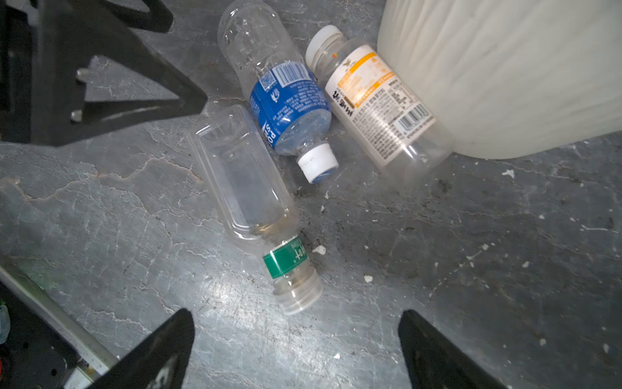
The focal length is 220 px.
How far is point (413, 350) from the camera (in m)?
0.087
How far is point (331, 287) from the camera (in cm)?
21.0
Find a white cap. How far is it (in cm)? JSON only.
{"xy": [318, 163], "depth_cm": 17.9}
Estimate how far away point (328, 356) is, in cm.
20.2
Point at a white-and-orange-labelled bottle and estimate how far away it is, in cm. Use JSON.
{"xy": [376, 108], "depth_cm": 17.3}
